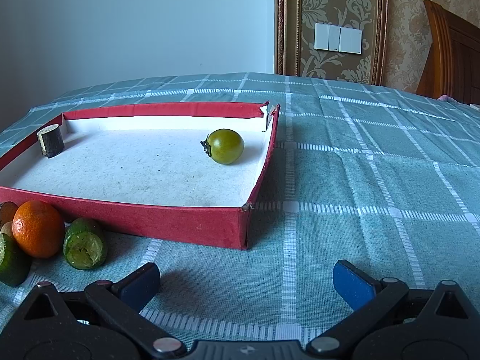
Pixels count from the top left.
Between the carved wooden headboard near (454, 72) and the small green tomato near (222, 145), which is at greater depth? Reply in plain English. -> Comparing how far the carved wooden headboard near (454, 72) and the small green tomato near (222, 145) are from the camera, the farther is the carved wooden headboard.
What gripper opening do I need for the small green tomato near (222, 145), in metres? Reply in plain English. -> The small green tomato near (222, 145) measures 0.032 metres across.
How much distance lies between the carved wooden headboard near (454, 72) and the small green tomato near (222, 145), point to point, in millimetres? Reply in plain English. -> Straight-line distance, the carved wooden headboard near (454, 72) to the small green tomato near (222, 145): 1070 millimetres.
